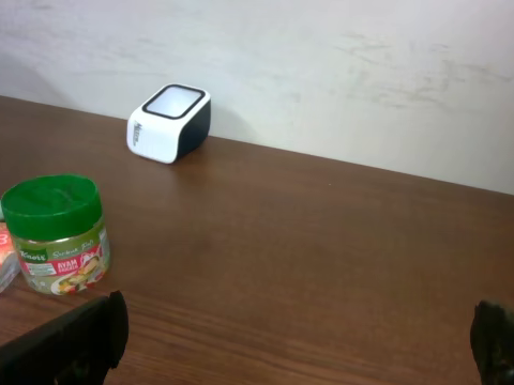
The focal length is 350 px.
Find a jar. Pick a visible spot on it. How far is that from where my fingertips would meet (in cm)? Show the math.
Where the fingertips would meet: pixel (289, 318), depth ≈ 9.5 cm
Jar: pixel (51, 203), depth ≈ 26.7 cm
Ahead = object depth − fingertip depth = 26.7 − 9.5 = 17.2 cm
Right of the fingertips ≈ -18.5 cm
Down from the fingertips ≈ -2.5 cm
Straight-line distance = √(ahead² + right² + down²) = √(17.2² + (-18.5)² + (-2.5)²) = 25.4 cm
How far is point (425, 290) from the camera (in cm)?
36.6
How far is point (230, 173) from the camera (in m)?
0.53
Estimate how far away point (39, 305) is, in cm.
28.3
